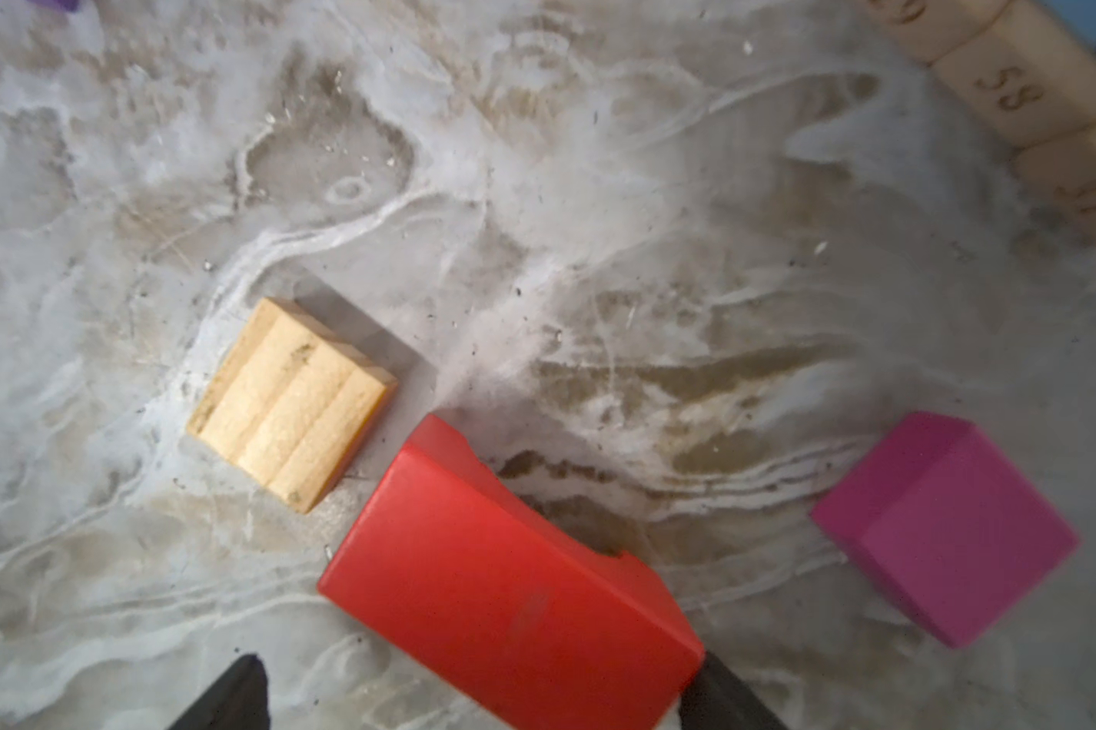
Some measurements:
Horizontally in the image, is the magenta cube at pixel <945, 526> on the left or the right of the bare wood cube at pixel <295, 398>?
Right.
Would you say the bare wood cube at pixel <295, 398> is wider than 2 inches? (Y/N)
N.
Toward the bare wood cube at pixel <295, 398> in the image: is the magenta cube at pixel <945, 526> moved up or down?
Up.
